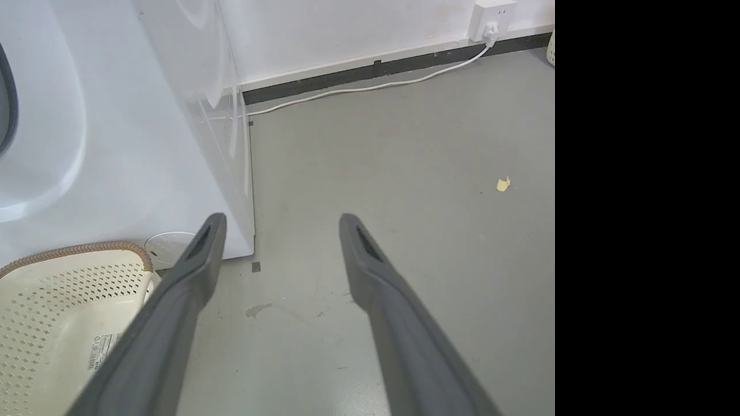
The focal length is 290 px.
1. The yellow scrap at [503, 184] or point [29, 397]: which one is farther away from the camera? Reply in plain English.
Probably the yellow scrap at [503, 184].
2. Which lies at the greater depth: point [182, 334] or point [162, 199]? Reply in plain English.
Point [162, 199], I'd say.
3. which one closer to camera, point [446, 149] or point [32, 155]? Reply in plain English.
Point [32, 155] is in front.
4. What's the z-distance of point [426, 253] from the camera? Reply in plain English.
It's 49.9 cm away.
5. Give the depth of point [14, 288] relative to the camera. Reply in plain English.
Approximately 44.7 cm.
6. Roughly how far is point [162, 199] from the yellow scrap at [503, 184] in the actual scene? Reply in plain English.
~62.7 cm
